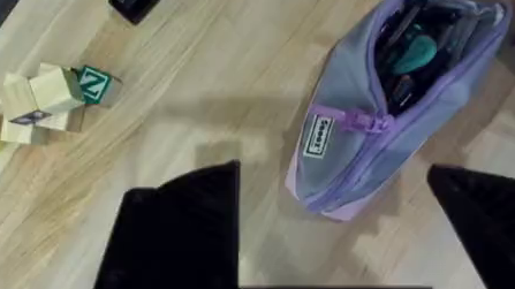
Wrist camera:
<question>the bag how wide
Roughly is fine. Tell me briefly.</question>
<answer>From the image, the width of the bag is estimated at 10 centimetres.</answer>
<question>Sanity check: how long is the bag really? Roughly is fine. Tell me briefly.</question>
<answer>Along its longest axis, the bag measures 22 centimetres.</answer>
